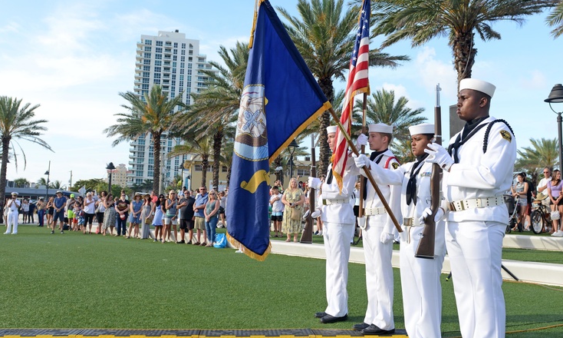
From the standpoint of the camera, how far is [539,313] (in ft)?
19.2

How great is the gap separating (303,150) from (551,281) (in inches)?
1715

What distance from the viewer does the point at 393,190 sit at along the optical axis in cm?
509

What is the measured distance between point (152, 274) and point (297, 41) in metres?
14.7

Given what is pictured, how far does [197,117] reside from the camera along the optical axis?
28379 millimetres

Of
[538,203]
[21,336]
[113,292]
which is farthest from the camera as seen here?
[538,203]

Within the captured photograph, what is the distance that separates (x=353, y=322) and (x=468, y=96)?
9.59ft

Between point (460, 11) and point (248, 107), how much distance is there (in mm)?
12677

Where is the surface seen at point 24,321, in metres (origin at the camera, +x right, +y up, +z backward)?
(-2.59, -1.54, -4.91)

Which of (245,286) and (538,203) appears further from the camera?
(538,203)

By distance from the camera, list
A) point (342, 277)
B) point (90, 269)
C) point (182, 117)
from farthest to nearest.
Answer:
point (182, 117), point (90, 269), point (342, 277)

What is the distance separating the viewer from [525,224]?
15923 millimetres

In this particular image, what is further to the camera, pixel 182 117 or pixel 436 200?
pixel 182 117

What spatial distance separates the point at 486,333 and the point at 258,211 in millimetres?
2556

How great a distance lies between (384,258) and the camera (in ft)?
16.4

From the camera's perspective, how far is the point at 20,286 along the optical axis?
22.7ft

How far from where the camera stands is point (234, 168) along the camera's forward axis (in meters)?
5.25

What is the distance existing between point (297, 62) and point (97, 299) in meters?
3.88

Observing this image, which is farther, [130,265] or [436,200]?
[130,265]

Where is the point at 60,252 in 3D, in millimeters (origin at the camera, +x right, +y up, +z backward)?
(-5481, -2074, -12091)

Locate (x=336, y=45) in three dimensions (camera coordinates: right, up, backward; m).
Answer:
(2.37, 5.29, -20.84)

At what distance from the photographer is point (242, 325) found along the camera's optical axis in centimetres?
502

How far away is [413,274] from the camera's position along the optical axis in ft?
14.3
